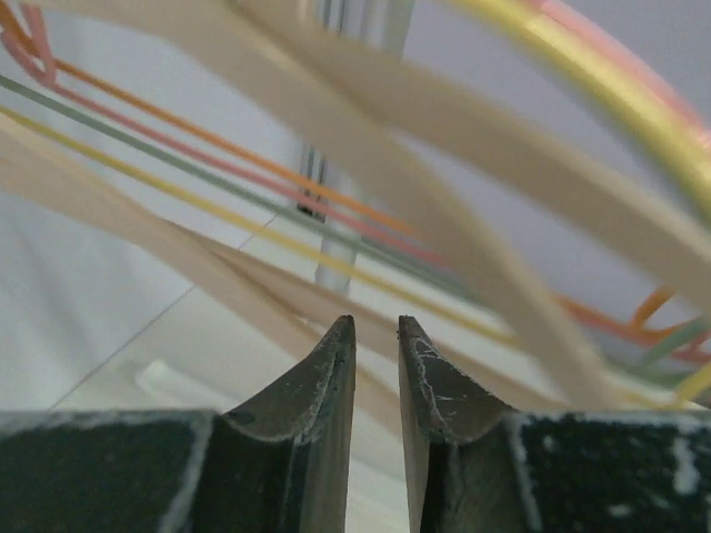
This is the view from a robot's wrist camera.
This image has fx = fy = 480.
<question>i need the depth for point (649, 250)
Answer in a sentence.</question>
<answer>From where the picture was taken, point (649, 250) is about 0.108 m away.</answer>
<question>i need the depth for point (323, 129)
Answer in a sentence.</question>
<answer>From where the picture was taken, point (323, 129) is about 0.122 m away.</answer>
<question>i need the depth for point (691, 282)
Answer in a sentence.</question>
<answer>From where the picture was taken, point (691, 282) is about 0.108 m away.</answer>
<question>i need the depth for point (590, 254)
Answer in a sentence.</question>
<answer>From where the picture was taken, point (590, 254) is about 0.626 m away.</answer>
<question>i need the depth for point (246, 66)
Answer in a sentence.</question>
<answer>From where the picture was taken, point (246, 66) is about 0.120 m away.</answer>
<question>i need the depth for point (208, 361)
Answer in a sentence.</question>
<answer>From where the picture was taken, point (208, 361) is about 0.533 m away.</answer>
